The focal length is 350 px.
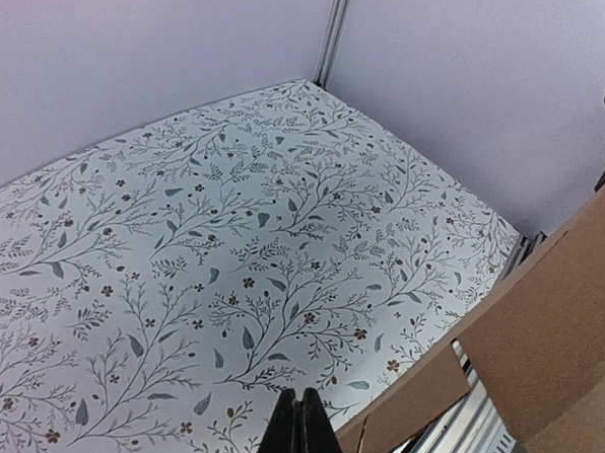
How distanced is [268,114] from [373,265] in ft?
1.425

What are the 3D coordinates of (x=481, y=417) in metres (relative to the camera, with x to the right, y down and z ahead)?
(0.252, 0.268, 0.391)

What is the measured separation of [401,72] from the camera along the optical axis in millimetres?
791

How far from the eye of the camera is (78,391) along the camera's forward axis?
1.040ft

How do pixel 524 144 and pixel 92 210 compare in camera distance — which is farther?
pixel 524 144

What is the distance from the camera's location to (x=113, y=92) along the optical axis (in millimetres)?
553

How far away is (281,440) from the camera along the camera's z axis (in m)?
0.067

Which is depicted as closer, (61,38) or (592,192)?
(61,38)

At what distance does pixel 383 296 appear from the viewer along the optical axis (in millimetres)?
500

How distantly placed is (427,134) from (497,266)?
15.38 inches

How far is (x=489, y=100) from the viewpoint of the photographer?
66.4 cm

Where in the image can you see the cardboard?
(555, 333)

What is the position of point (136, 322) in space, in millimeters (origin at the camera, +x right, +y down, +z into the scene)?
(-211, 123, 394)

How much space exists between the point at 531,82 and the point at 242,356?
0.744m

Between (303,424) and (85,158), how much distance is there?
26.06 inches

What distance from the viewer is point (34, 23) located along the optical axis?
35.5 centimetres

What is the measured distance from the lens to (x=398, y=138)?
0.814 m

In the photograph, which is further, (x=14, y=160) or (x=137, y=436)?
(x=14, y=160)
